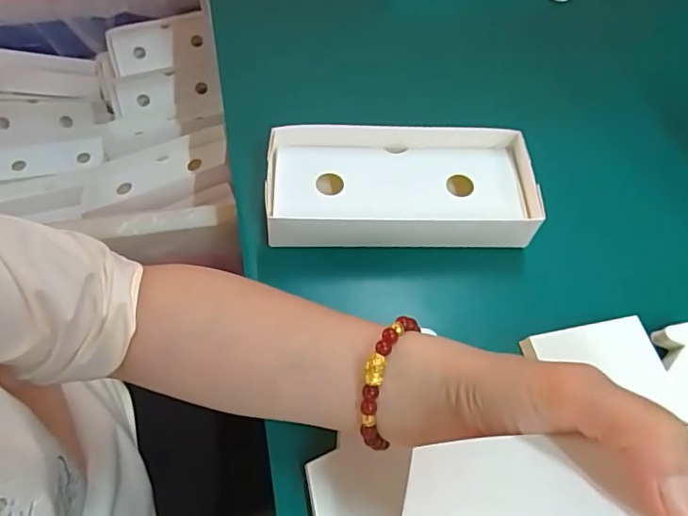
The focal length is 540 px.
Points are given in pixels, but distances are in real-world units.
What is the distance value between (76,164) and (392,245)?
0.65m

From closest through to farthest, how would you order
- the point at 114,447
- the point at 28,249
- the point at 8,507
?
1. the point at 8,507
2. the point at 28,249
3. the point at 114,447

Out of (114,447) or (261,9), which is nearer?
(114,447)

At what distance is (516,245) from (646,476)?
0.785ft

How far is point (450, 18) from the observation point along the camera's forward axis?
58.7cm

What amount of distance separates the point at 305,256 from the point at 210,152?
13.49 inches

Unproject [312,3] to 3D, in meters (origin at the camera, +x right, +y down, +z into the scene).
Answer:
(-0.035, -0.285, 0.603)

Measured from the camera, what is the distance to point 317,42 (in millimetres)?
615

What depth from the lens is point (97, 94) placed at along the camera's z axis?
0.92 m

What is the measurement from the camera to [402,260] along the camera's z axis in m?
0.40

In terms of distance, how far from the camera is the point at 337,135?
399 millimetres

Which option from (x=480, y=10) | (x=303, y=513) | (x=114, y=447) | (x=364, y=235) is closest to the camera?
(x=303, y=513)

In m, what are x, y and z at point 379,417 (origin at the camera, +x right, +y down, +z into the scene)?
(0.017, 0.076, 0.257)

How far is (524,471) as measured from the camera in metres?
0.19

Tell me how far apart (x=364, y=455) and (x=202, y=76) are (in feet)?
2.56

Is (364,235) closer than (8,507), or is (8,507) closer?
(8,507)

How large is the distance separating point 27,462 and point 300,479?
0.14 meters

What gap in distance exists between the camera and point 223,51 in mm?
649

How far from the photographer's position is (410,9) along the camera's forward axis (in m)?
0.58

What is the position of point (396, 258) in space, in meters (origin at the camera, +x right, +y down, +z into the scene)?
(0.039, 0.000, 0.397)

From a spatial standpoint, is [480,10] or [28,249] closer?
[28,249]

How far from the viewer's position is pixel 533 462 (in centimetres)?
19.4

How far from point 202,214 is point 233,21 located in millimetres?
282
